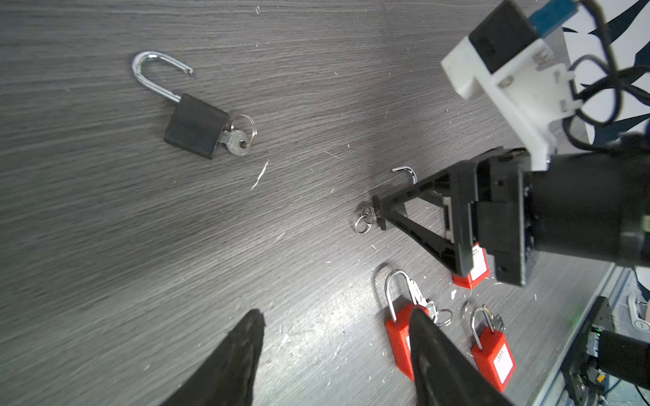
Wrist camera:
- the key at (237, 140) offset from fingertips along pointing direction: 10 centimeters
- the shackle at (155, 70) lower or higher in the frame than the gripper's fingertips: Higher
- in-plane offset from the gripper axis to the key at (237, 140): 7 centimeters left / 5 centimeters up
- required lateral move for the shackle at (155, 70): Left
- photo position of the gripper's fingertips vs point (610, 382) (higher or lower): Higher
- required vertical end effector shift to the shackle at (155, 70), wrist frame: 9 centimeters up
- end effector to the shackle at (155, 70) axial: 11 centimeters
